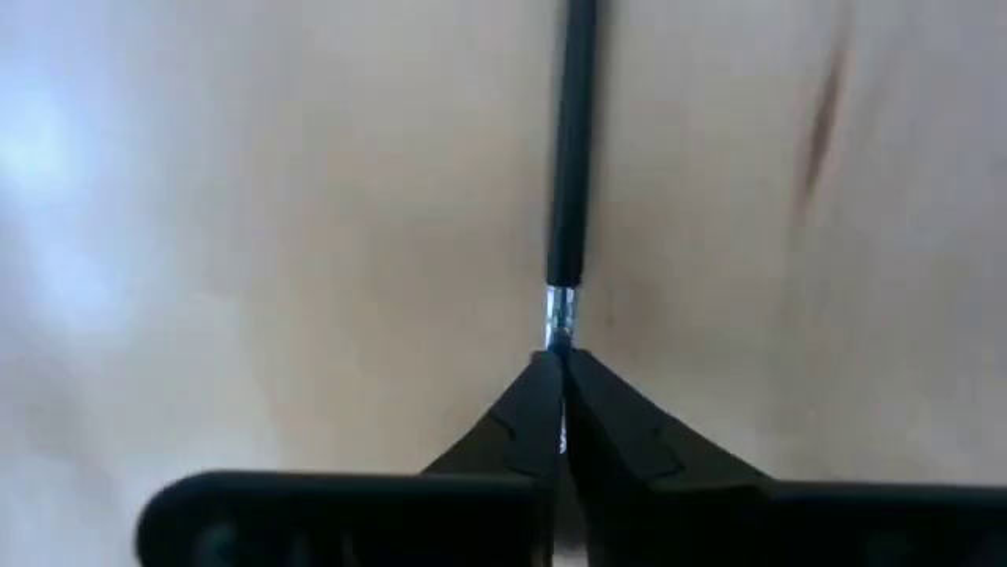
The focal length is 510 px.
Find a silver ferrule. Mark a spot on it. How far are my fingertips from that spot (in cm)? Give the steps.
Where the fingertips would meet: pixel (555, 377), depth: about 11.0 cm
Silver ferrule: pixel (560, 296), depth: about 10.9 cm
Ahead = object depth - fingertip depth = 10.9 - 11.0 = -0.1 cm
Right of the fingertips: about 0.1 cm
Down from the fingertips: about -1.7 cm
Total distance = sqrt(ahead^2 + right^2 + down^2) = sqrt((-0.1)^2 + 0.1^2 + (-1.7)^2) = 1.7 cm
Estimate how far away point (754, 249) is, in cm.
9.4
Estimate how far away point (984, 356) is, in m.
0.088
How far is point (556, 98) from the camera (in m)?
0.097
